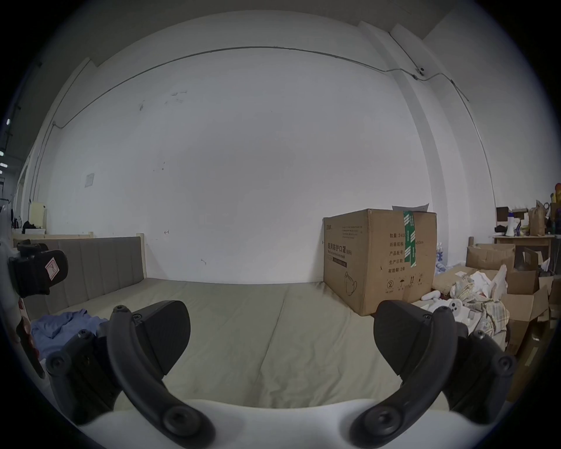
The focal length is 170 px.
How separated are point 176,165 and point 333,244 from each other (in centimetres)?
139.0

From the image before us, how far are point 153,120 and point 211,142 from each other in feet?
2.704

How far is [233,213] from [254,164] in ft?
1.361

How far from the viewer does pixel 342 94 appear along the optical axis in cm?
134.0

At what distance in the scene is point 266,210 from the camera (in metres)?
1.226

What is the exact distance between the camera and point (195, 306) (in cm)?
72.1

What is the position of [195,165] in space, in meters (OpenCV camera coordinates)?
(-0.691, -0.486, 1.182)

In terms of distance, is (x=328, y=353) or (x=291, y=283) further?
(x=291, y=283)

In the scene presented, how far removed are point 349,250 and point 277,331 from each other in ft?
1.763

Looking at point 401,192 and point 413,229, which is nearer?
point 413,229

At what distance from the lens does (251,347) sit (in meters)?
0.456

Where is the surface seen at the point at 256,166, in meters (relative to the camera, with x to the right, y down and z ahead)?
(-0.186, -0.455, 1.230)

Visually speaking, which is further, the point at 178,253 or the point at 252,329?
the point at 178,253

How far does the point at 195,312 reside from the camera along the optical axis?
0.654 metres

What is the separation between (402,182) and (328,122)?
95.8 centimetres

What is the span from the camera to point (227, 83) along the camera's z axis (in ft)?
4.050

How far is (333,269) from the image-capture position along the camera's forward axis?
104.1 centimetres

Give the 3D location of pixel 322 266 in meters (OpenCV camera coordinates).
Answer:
(0.329, 0.327, 1.251)

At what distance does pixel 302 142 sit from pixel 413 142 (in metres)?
1.464

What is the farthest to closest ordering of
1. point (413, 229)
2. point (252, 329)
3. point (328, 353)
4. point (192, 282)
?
1. point (192, 282)
2. point (413, 229)
3. point (252, 329)
4. point (328, 353)

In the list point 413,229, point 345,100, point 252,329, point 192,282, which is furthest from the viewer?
point 345,100

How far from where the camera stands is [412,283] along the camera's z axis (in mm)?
653

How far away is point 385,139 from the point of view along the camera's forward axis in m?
1.362
